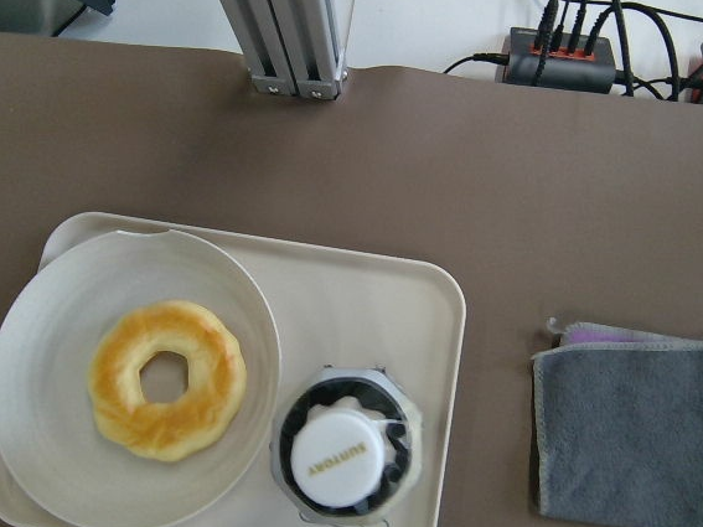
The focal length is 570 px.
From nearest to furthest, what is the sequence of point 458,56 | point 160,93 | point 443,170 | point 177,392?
point 177,392 < point 443,170 < point 160,93 < point 458,56

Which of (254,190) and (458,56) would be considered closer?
(254,190)

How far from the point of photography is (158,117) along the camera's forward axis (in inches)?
17.61

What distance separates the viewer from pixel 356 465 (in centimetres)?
18.5

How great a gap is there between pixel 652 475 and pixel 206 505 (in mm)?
285

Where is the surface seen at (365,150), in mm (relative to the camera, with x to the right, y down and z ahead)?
(10, -85, 430)

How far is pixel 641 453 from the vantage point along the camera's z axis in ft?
1.21

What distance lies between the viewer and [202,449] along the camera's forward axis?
1.271 feet

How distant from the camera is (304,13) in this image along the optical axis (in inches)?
13.67

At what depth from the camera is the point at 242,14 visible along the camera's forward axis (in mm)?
353

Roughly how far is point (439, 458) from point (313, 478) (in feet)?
0.70

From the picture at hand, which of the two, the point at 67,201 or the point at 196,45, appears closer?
the point at 67,201

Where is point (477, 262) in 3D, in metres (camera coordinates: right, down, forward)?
(0.090, -0.001, 0.408)

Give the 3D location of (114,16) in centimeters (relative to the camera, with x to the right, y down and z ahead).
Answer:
(-24.2, -25.2, 58.6)

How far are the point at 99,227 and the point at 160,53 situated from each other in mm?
148

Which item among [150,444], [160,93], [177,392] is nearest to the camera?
[150,444]

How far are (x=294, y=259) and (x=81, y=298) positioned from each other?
0.15 m

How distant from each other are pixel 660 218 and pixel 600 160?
0.06 meters

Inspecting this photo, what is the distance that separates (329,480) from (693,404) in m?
0.30

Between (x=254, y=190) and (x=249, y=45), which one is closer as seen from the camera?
(x=249, y=45)

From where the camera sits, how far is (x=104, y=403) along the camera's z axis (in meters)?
0.37

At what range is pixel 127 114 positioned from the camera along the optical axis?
44.9cm

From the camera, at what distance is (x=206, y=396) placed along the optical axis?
14.63 inches
